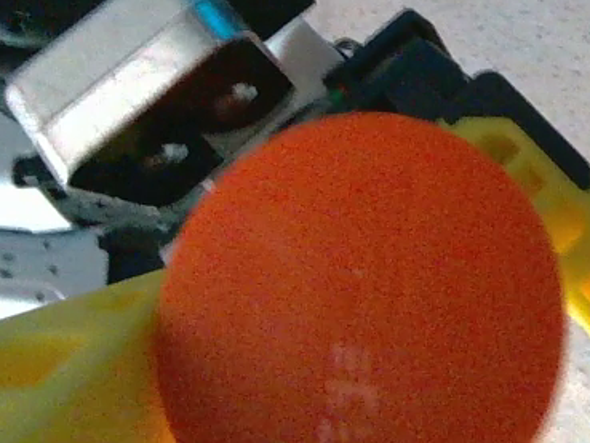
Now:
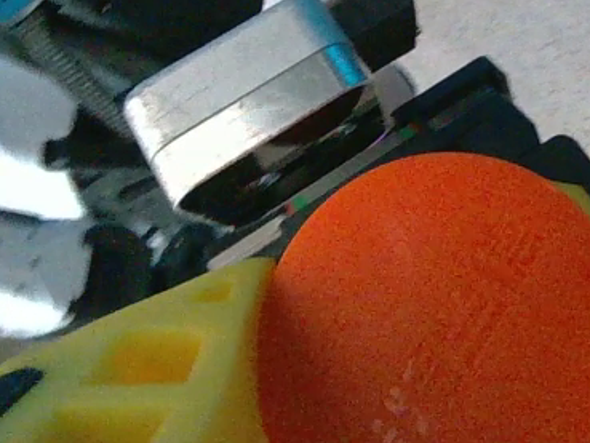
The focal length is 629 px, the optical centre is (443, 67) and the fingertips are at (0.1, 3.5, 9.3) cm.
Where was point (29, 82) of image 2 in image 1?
out of view
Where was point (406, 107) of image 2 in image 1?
[338, 71]
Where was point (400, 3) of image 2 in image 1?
out of view
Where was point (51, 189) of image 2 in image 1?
[32, 204]
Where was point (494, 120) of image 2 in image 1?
[417, 70]
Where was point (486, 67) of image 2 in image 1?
[413, 18]
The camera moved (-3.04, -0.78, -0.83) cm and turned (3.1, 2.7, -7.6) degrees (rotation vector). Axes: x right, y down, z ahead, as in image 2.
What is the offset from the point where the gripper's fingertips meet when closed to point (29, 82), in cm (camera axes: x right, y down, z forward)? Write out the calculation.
Match in image 1: out of view, so can't triangulate
Depth: about 24.6 cm
Right of the camera: about -16.4 cm
Down from the camera: about 0.6 cm
From the fingertips = (right, down, depth) - fingertips = (-16.4, 0.6, 24.6) - (0.1, 3.5, 9.3) = (-16.5, -2.9, 15.3) cm
Would the fingertips close on that exact spot? no
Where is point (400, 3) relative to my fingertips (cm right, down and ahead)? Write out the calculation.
Match in image 1: out of view, so can't triangulate
Depth: about 12.8 cm
Right of the camera = (x - centre x) * depth / focal length = (400 - 443) * 12.8 / 629 = -0.9 cm
Down from the camera = (y - centre y) * depth / focal length = (3 - 67) * 12.8 / 629 = -1.3 cm
From the fingertips = (right, down, depth) - fingertips = (-0.9, -1.3, 12.8) - (0.1, 3.5, 9.3) = (-1.0, -4.8, 3.5) cm
Would the fingertips close on that exact spot? no
